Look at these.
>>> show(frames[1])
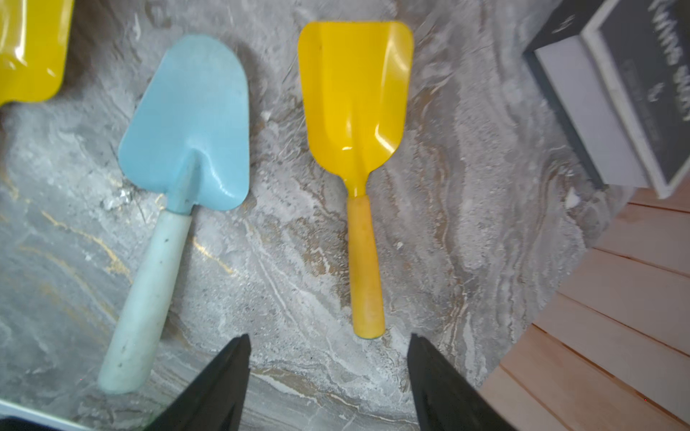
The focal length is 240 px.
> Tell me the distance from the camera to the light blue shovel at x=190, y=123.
0.147 meters.
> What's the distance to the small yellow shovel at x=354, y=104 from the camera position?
0.165 meters.
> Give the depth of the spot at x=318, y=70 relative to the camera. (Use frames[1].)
0.152 meters.
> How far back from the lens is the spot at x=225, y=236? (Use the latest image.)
0.174 meters.
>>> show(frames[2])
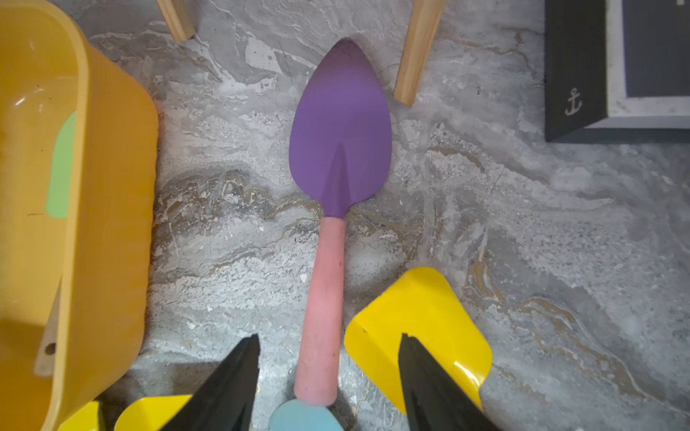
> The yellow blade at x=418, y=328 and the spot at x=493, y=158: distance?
0.119 meters.
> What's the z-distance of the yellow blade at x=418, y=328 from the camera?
0.154 meters.
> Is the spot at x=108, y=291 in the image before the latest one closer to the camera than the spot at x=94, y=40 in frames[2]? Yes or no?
Yes.
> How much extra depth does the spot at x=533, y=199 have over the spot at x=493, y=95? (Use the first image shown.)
0.034 meters.
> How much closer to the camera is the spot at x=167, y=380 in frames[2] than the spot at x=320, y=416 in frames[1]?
0.040 meters.
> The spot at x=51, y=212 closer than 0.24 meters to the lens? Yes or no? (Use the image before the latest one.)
Yes.
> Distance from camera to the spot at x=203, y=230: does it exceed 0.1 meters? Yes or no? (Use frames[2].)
Yes.
